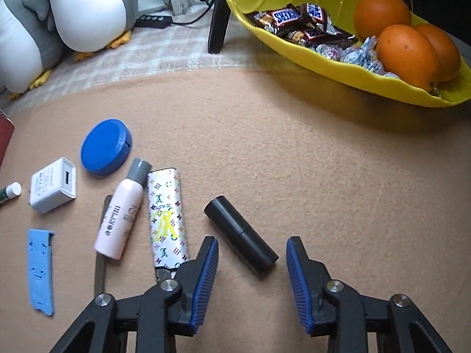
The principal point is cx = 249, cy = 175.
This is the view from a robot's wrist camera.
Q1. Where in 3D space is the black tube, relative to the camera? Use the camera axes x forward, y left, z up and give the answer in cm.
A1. 13.0, 0.6, -3.0

